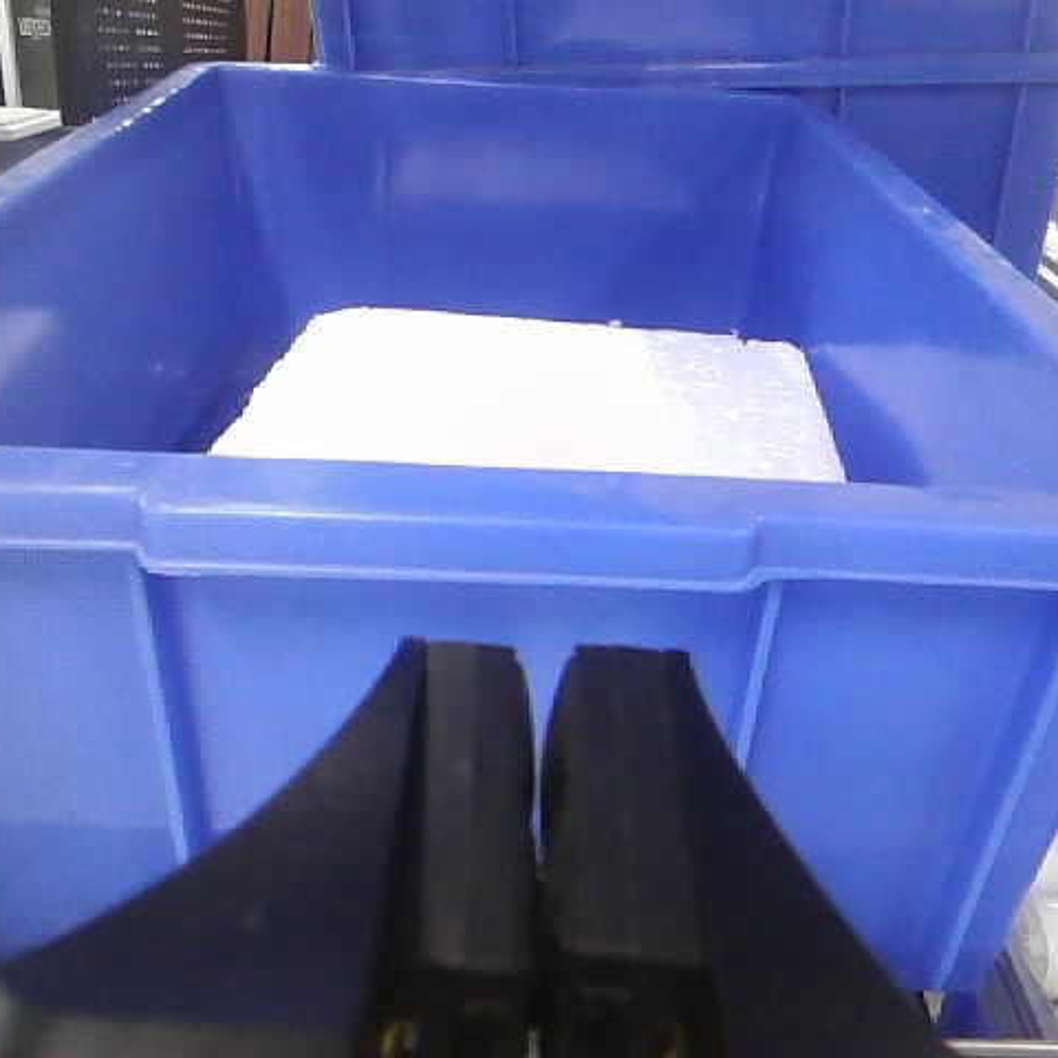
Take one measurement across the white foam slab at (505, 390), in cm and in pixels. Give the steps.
Physical size ≈ 25.8 cm
Edges: (264, 380), (821, 404)
Size in the image = √((821 − 264)² + (404 − 380)²) = 558 px
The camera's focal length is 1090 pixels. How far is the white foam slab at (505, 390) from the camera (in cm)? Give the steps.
Distance = focal length × physical size / size in the image = 1090 × 25.8 / 558 = 50.4 cm
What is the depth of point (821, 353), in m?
0.502
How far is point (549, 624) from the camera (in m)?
0.244
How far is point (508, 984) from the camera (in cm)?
7.5
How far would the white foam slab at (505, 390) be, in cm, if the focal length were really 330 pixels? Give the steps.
Distance = focal length × physical size / size in the image = 330 × 25.8 / 558 = 15.3 cm
